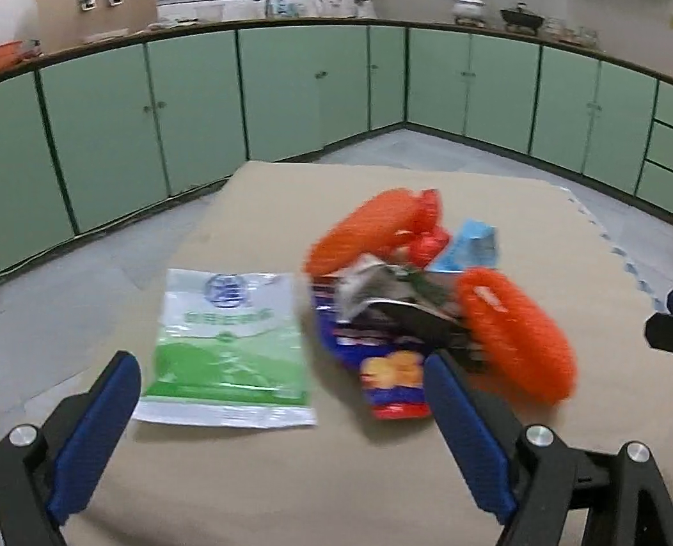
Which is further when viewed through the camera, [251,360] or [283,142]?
[283,142]

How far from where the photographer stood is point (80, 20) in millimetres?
1107

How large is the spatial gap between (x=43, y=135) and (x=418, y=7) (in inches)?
111.91

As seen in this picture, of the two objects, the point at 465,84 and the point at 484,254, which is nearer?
the point at 484,254

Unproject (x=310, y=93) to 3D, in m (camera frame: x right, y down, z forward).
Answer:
(-0.117, -0.948, 1.931)

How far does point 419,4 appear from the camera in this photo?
2.579m

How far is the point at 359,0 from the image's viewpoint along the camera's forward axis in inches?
97.95

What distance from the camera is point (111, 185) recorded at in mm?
1364

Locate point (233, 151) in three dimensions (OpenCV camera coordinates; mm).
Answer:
(-476, -569, 1744)

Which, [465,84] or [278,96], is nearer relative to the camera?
[278,96]

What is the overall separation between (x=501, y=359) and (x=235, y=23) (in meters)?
1.742

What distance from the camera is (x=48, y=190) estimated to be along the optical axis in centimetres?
116.6

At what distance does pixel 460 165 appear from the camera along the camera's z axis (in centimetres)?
212.0

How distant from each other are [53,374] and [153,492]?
93.5cm

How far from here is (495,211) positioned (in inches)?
20.70

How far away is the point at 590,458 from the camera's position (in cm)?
6.8

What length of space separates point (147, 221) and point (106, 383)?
1678mm

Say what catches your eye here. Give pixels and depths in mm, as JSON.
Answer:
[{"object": "light blue packet", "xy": [473, 244], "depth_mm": 383}, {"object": "beige-covered table", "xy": [293, 506], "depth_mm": 211}]
